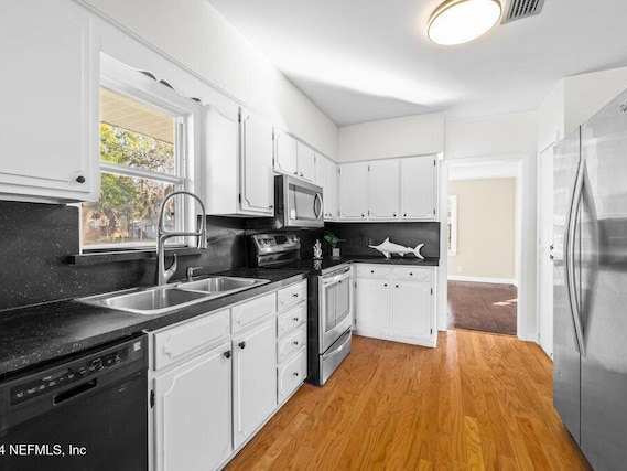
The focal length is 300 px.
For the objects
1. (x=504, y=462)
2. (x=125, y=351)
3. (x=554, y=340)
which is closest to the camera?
(x=125, y=351)

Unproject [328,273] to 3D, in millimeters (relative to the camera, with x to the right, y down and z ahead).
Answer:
(129, 314, 2544)

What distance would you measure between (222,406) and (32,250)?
1.07m

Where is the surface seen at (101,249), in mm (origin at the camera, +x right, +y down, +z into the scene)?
(-1093, 74, 1579)

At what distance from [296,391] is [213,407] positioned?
1063 mm

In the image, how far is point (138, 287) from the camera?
65.9 inches

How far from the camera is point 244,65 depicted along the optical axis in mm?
2169

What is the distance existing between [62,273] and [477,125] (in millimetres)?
4146

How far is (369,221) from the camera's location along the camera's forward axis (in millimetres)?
3791

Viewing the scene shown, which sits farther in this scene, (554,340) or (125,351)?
(554,340)

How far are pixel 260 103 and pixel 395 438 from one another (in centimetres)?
248

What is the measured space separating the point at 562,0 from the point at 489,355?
285 cm

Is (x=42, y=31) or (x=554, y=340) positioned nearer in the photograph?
(x=42, y=31)

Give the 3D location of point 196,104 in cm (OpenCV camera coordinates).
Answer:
(-77, -87, 202)

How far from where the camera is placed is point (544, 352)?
122 inches

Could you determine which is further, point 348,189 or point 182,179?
point 348,189

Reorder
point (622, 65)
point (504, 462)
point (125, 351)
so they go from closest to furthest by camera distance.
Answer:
point (125, 351)
point (504, 462)
point (622, 65)

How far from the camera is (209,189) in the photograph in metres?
2.06

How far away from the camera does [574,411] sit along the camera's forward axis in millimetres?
1670

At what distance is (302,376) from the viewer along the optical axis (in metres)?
2.33

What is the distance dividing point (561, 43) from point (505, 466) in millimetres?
2784

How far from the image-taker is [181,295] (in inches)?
70.1

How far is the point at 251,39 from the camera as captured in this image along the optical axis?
7.12 ft
